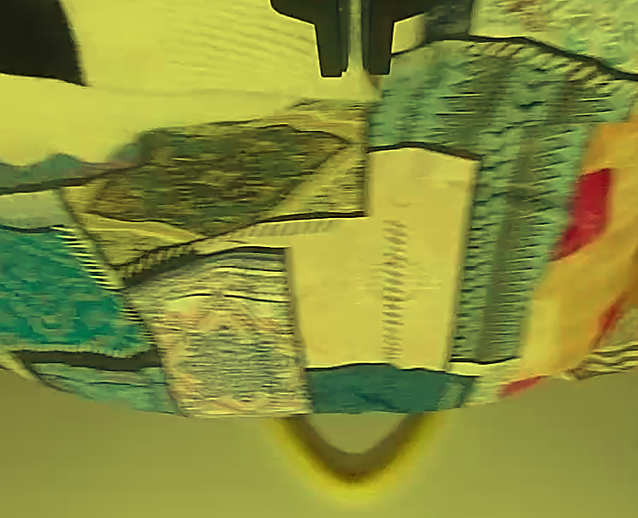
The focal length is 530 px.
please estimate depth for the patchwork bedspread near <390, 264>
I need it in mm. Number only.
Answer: 513
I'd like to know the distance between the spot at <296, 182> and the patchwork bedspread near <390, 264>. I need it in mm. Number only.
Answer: 137
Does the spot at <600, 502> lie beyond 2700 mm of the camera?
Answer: No
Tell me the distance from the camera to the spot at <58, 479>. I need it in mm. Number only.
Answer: 1333
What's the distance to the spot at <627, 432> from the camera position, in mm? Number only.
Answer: 1284
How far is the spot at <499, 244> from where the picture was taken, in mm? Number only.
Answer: 459
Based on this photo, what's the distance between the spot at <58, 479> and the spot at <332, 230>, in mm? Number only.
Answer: 1350
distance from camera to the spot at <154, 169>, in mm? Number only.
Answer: 366
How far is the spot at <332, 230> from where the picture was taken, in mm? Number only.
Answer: 488
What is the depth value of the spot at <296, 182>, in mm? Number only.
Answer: 434
